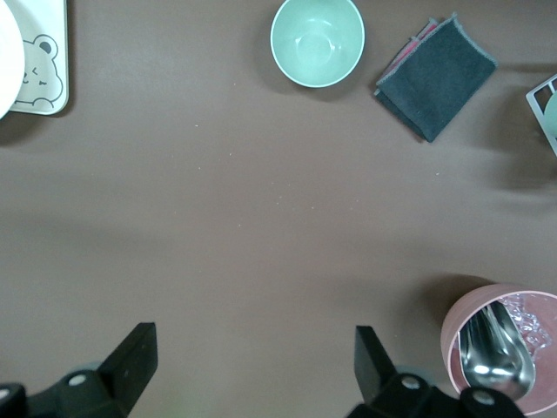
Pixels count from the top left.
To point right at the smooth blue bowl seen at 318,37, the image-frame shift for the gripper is up.
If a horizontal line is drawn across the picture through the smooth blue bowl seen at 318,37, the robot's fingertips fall below it.
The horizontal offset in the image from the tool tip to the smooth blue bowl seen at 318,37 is 7 centimetres right.
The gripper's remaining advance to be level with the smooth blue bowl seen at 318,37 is 33 centimetres.
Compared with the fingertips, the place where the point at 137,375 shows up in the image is lower.
